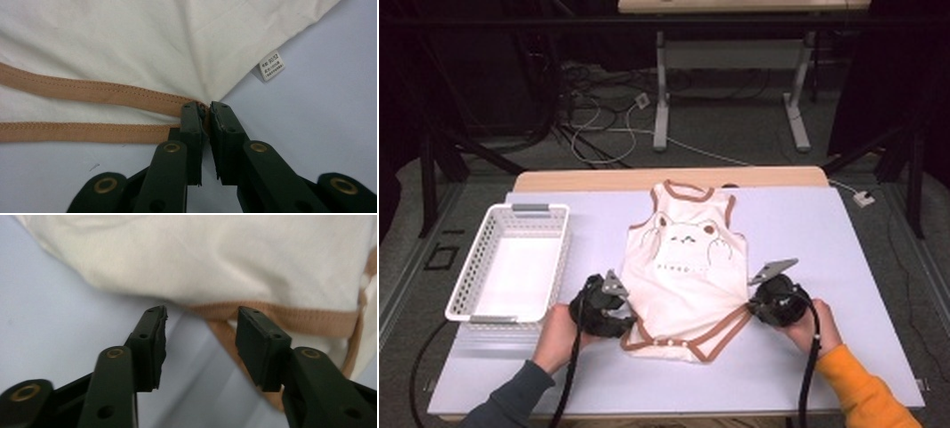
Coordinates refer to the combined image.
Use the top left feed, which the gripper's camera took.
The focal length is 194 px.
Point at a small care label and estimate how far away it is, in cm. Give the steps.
Position in the image: (270, 65)
Edge pixels: (264, 58), (277, 74)
Size in the image = √((277 - 264)² + (74 - 58)²) = 21 px
True size ≈ 1.7 cm
Distance from the camera = focal length × true size / size in the image = 194 × 1.7 / 21 = 15.7 cm
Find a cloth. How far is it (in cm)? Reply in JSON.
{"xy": [134, 45], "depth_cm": 13.3}
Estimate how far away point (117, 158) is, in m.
0.123
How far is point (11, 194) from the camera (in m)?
0.116
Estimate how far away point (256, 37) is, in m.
0.158
